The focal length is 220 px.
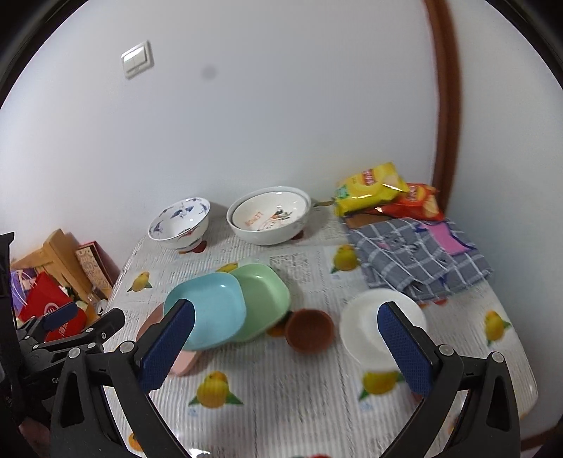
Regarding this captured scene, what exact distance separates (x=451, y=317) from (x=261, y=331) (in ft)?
1.078

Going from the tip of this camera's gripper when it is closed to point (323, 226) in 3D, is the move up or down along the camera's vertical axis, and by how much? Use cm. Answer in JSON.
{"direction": "up", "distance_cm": 7.0}

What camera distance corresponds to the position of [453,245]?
35.3 cm

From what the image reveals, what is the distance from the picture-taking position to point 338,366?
0.270m

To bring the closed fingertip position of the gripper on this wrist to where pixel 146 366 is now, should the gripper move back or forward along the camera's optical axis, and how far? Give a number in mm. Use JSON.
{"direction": "back", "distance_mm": 70}

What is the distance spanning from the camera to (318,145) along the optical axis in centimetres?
52.2

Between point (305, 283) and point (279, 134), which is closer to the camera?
point (305, 283)

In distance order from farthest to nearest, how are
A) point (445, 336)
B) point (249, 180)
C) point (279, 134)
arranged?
point (249, 180)
point (279, 134)
point (445, 336)

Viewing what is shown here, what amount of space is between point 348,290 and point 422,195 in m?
0.302

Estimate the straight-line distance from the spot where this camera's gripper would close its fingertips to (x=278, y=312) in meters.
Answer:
0.240

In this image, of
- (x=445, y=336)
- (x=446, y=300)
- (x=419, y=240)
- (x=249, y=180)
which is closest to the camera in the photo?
(x=445, y=336)

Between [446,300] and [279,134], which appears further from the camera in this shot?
[279,134]

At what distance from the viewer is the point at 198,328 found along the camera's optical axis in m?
0.314

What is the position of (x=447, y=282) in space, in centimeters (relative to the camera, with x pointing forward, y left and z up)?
(31.6, -29.9, -7.8)

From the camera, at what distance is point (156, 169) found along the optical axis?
1.705ft

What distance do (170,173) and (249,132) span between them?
25.2cm

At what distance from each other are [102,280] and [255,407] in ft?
2.829

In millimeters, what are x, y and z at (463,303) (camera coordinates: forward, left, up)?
(291, -332, -117)

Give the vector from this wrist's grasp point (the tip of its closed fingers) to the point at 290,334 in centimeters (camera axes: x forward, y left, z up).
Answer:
(17.0, -0.6, -10.2)

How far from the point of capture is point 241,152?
523 millimetres

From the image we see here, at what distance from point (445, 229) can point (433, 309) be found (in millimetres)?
191

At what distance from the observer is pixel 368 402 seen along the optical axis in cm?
21.7

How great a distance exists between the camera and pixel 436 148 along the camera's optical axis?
20.11 inches

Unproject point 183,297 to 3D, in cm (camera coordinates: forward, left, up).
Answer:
(35.4, 18.8, -10.5)

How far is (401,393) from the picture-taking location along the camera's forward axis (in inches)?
8.44

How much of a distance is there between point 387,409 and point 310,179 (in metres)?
0.550

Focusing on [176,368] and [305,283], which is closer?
[176,368]
